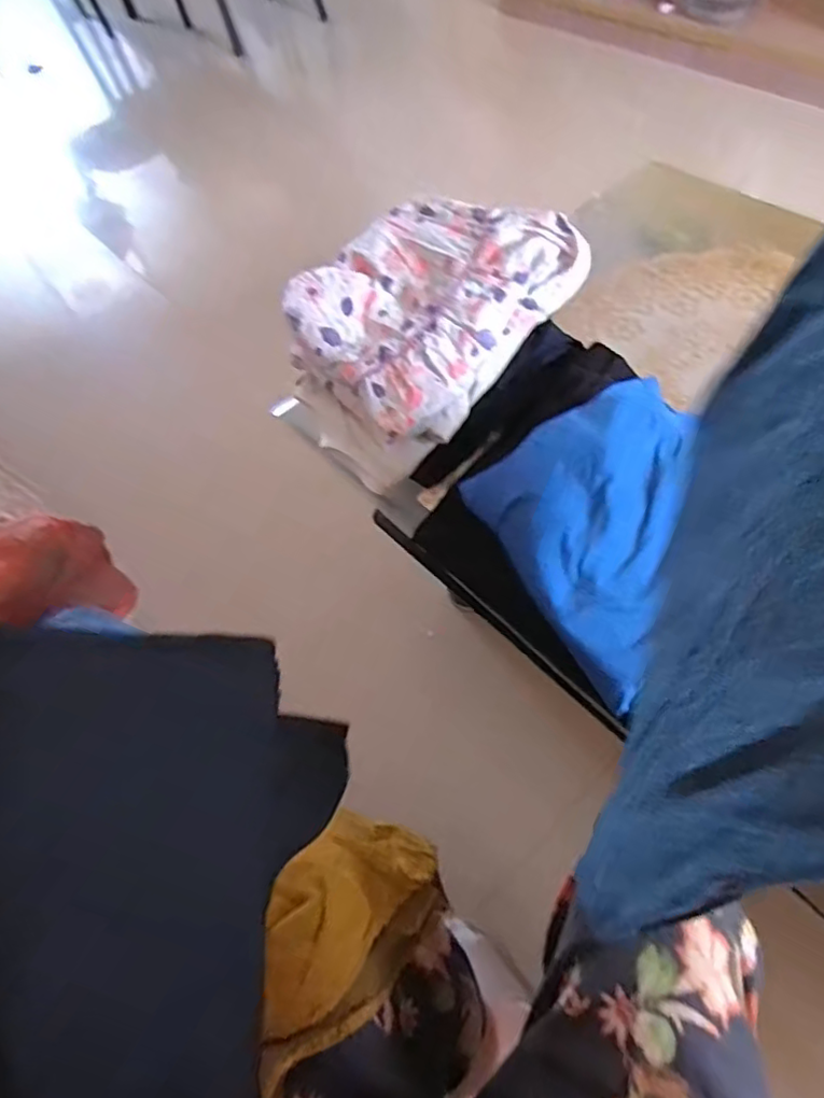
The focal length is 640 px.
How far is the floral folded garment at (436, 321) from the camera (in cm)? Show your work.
Edge pixels: (560, 213), (372, 432)
Real size ≈ 31.0 cm
Size in the image = √((560 − 372)² + (432 − 213)²) = 289 px
Distance from the camera = focal length × real size ÷ size in the image = 640 × 31.0 ÷ 289 = 68.7 cm
